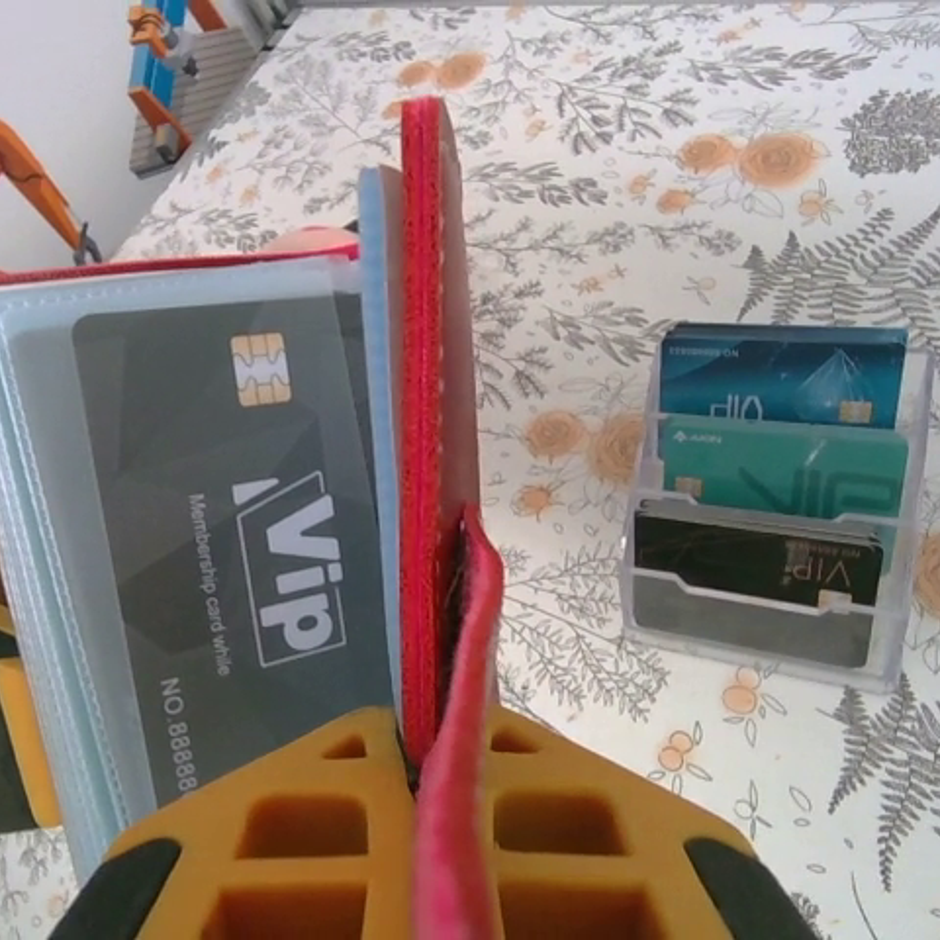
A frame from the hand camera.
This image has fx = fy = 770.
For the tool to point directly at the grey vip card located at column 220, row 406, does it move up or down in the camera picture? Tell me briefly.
Go up to aim at the grey vip card located at column 220, row 406.

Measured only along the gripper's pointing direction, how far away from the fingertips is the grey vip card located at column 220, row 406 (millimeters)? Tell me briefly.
About 39 mm, forward only.

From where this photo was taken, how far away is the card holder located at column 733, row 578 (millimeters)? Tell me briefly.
About 303 mm.

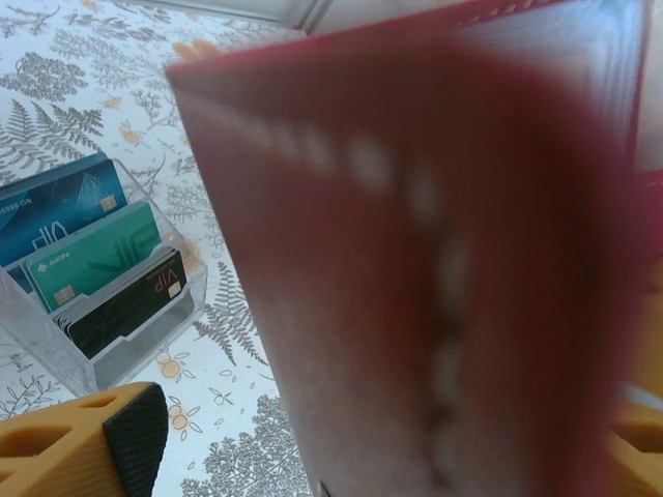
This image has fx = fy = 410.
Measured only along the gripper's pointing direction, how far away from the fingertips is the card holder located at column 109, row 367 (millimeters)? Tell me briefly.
About 119 mm, forward only.

